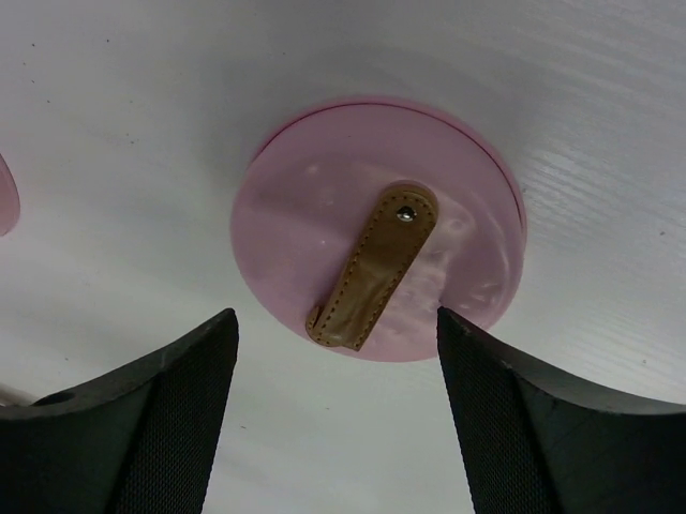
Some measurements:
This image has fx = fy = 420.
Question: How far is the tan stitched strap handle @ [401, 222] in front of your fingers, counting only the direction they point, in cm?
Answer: 1.0 cm

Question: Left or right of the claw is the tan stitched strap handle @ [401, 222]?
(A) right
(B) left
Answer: (A) right

